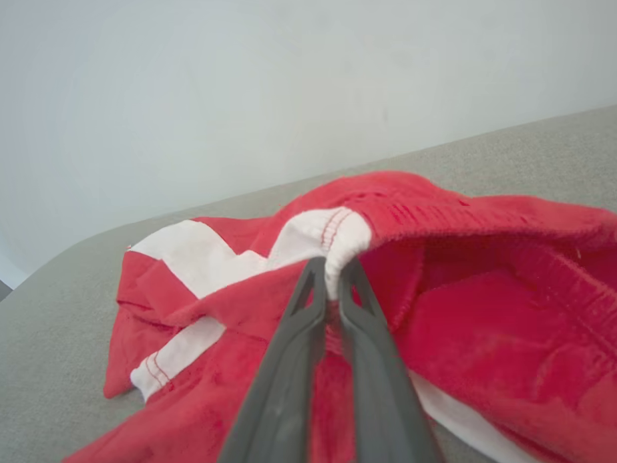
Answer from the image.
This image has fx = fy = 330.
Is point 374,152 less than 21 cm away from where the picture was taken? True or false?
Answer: False
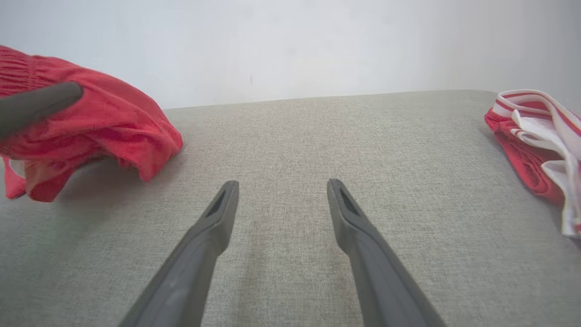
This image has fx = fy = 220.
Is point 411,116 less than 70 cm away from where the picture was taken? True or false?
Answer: True
